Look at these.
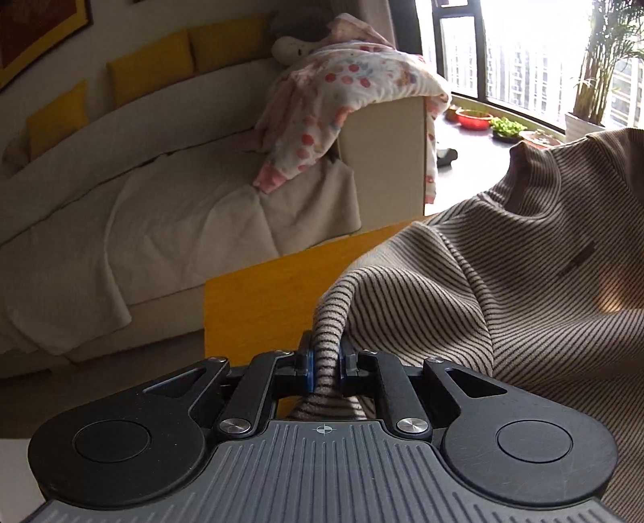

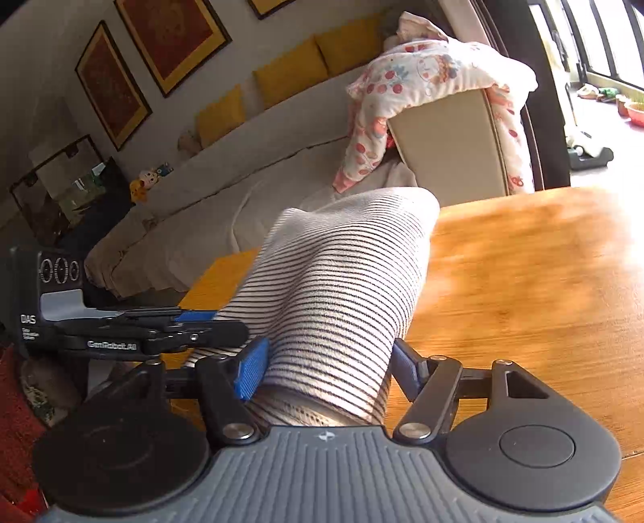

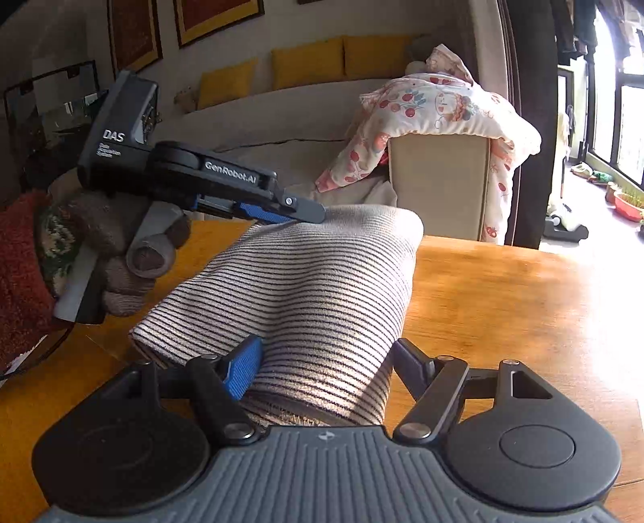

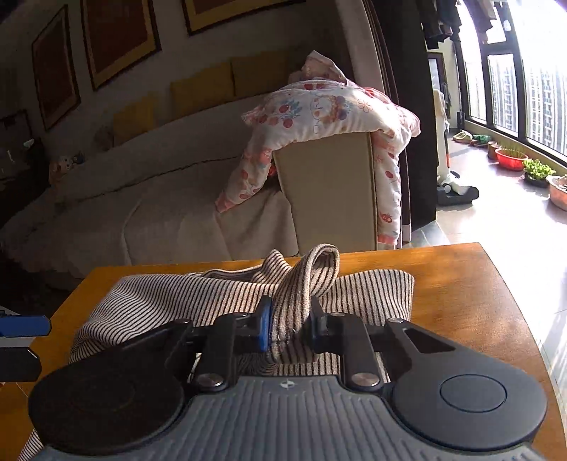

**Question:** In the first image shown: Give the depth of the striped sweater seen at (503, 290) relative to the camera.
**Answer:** 0.179 metres

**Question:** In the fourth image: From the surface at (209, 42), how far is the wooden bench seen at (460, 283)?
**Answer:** 1.622 metres

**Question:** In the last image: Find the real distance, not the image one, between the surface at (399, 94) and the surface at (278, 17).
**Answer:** 0.813 metres

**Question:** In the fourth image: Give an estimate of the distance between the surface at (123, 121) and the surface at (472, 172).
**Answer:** 2.646 metres

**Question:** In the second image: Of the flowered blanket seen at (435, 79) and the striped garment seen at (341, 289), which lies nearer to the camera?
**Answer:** the striped garment

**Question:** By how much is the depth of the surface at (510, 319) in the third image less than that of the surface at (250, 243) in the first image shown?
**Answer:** 0.480 metres

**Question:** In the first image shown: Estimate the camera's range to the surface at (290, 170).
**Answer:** 0.618 metres

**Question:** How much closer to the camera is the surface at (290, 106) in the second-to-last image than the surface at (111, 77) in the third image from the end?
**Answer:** 0.266 metres

